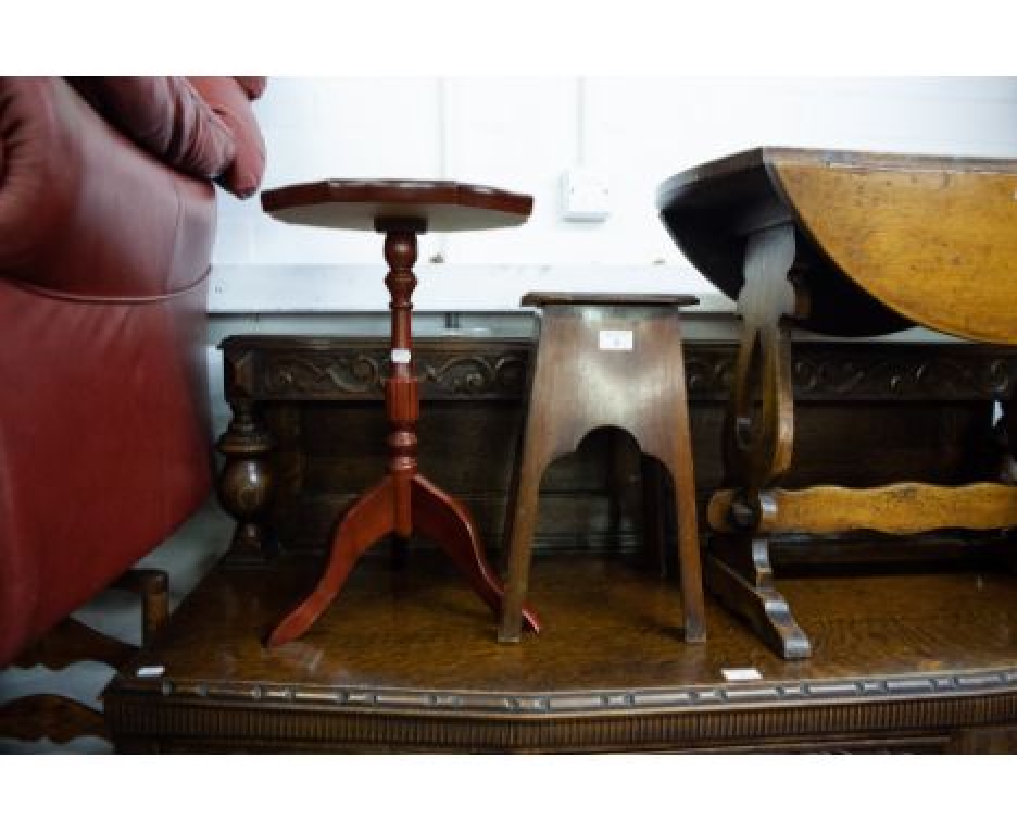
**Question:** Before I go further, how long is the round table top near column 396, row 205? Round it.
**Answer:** 0.28 metres.

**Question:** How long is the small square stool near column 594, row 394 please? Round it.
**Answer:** 0.40 metres.

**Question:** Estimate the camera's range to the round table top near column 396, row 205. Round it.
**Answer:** 0.93 metres.

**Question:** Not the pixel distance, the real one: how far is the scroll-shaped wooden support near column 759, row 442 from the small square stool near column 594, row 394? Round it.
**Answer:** 0.21 metres.

